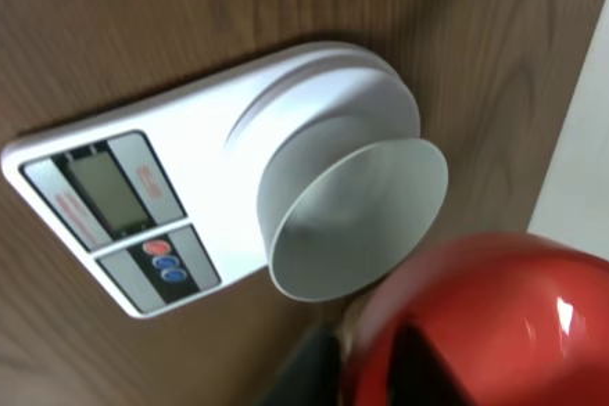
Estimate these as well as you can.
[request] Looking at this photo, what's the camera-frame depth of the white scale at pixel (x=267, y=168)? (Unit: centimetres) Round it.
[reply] 25 centimetres
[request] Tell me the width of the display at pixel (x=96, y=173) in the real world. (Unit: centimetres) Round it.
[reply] 2 centimetres
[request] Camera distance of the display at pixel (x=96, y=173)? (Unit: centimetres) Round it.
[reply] 22 centimetres
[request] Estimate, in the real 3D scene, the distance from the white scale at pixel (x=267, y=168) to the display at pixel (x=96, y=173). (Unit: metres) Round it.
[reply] 0.08 metres
